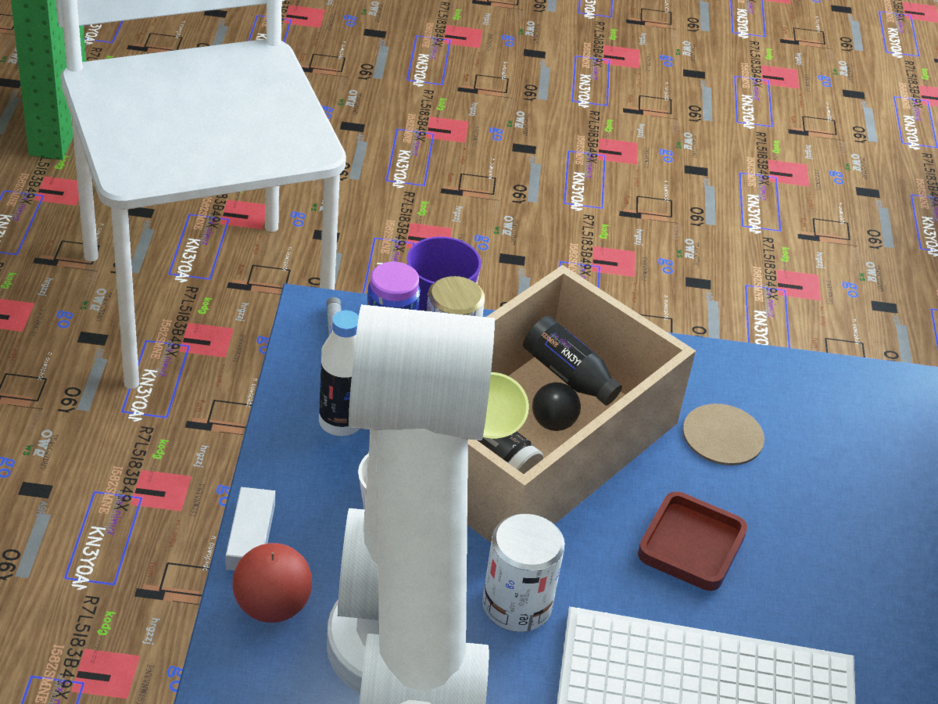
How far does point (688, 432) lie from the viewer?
6.380 ft

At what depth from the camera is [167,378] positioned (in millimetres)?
3128

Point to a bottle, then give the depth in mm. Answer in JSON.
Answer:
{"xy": [571, 360], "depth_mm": 1895}

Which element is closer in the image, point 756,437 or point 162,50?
point 756,437

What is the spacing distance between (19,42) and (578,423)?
191.9 centimetres

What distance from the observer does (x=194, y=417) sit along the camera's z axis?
306.2 cm

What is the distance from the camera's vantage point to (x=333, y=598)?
5.665 feet

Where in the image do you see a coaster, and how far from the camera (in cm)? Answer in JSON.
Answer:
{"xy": [723, 434], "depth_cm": 194.8}

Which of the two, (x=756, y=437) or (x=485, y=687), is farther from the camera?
(x=756, y=437)

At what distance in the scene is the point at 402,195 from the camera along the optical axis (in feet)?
11.807

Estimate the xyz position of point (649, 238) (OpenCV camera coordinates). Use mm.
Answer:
(391, -247, 3568)

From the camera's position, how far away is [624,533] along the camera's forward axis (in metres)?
1.828

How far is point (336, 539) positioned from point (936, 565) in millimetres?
668

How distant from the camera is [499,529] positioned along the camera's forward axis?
167.1 cm

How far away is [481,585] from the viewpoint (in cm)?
175.6

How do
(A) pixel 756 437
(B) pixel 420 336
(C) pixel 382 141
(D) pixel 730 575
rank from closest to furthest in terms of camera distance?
(B) pixel 420 336
(D) pixel 730 575
(A) pixel 756 437
(C) pixel 382 141

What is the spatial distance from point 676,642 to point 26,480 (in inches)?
61.80

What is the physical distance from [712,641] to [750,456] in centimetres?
29.1

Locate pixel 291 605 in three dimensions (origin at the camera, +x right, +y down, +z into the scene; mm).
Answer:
(-179, 256, 1659)
